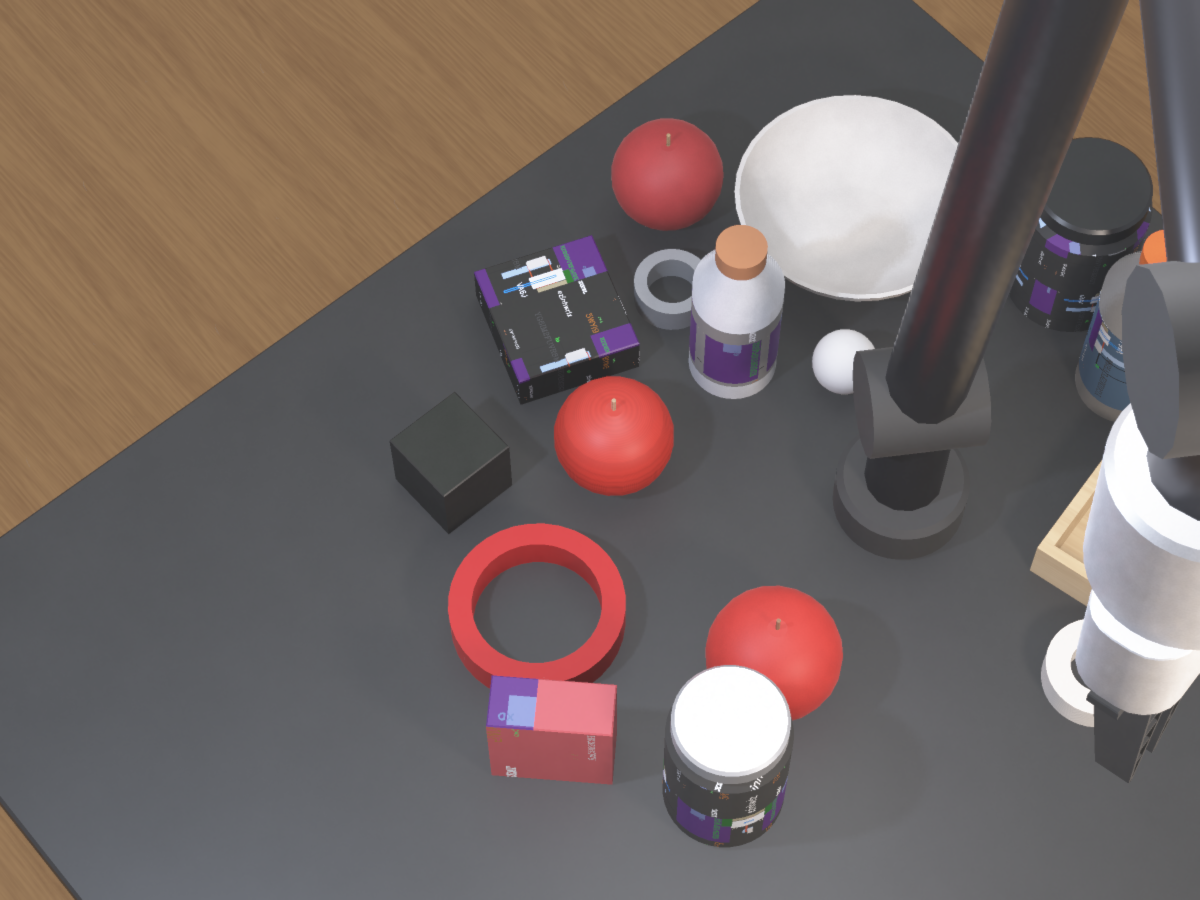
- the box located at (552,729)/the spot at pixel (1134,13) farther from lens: the spot at pixel (1134,13)
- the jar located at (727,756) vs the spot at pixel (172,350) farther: the spot at pixel (172,350)
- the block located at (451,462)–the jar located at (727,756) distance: 0.27m
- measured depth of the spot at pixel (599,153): 1.64m
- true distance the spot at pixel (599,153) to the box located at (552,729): 0.44m
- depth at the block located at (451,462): 1.48m
